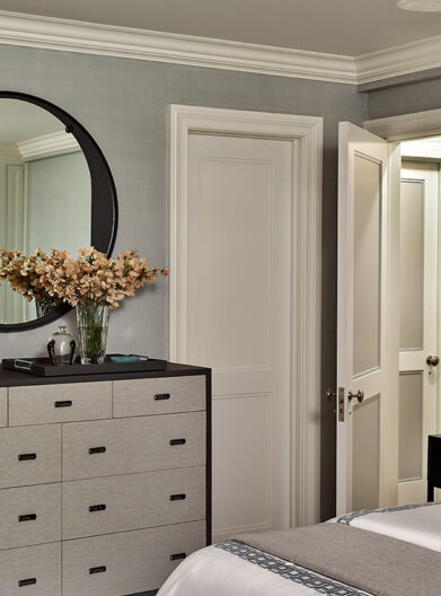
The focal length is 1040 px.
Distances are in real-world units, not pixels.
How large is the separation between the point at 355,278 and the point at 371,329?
342mm

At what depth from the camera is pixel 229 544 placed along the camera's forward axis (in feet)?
10.1

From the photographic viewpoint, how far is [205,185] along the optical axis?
5.11m

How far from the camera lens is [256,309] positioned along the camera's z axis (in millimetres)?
5268

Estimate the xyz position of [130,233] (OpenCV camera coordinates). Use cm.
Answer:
(-41, -30, 476)

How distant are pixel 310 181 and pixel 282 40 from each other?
78cm

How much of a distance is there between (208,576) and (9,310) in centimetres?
193

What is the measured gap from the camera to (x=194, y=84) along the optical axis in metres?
4.91

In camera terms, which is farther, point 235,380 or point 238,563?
point 235,380

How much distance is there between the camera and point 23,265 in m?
4.35

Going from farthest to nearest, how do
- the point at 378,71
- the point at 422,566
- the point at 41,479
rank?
the point at 378,71
the point at 41,479
the point at 422,566

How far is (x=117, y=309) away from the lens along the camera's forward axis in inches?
186

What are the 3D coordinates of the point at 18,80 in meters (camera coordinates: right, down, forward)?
(-0.87, -0.94, 4.48)

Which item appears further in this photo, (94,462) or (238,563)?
(94,462)

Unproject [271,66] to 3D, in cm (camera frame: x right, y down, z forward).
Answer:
(25, -114, 506)

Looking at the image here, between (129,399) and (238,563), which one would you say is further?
(129,399)

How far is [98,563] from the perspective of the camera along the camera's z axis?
4206mm

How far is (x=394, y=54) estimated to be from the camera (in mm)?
4992

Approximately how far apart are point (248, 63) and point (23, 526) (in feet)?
7.85

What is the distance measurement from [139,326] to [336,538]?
1997 millimetres

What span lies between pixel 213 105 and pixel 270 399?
151 centimetres

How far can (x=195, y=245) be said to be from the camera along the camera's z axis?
16.7ft

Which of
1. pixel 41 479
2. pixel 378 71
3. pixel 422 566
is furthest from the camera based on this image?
pixel 378 71
